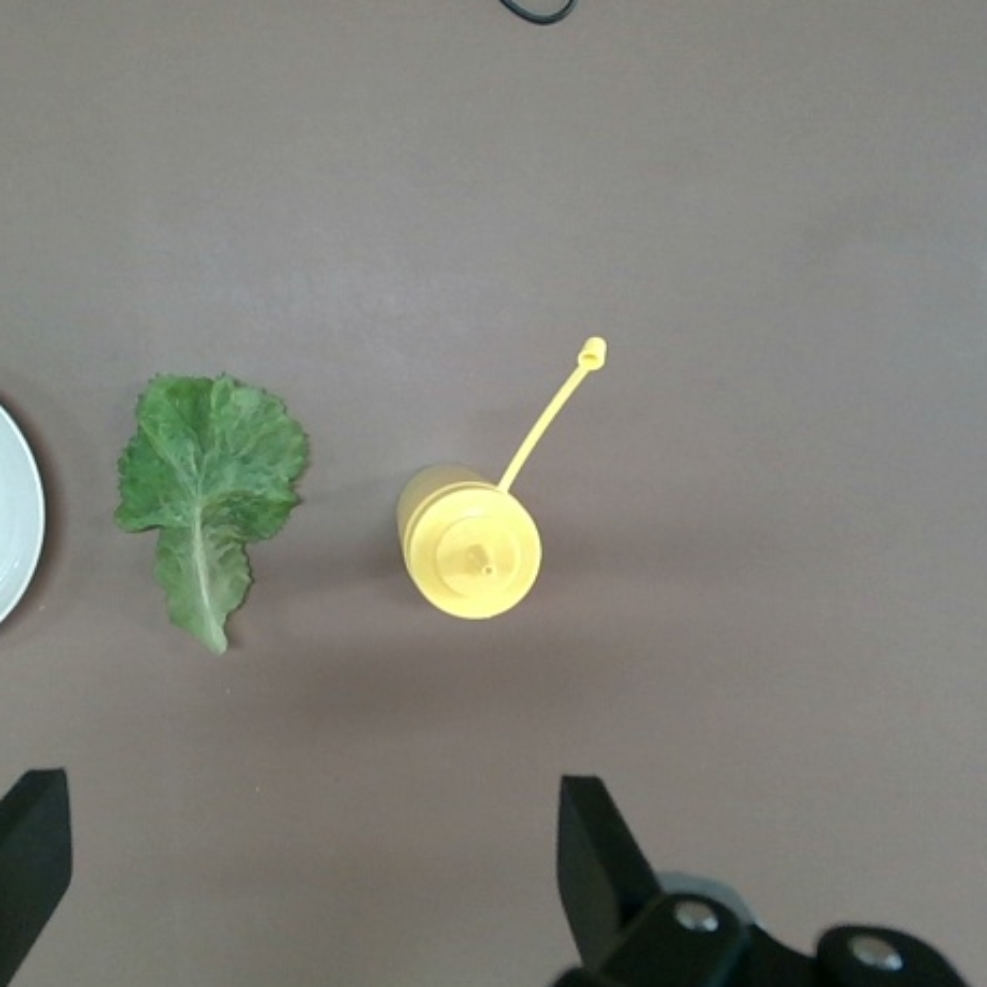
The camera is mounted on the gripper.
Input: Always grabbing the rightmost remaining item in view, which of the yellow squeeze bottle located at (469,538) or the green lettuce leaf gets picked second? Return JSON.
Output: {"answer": "the green lettuce leaf"}
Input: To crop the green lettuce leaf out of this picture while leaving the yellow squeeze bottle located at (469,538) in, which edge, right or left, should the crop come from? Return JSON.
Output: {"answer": "left"}
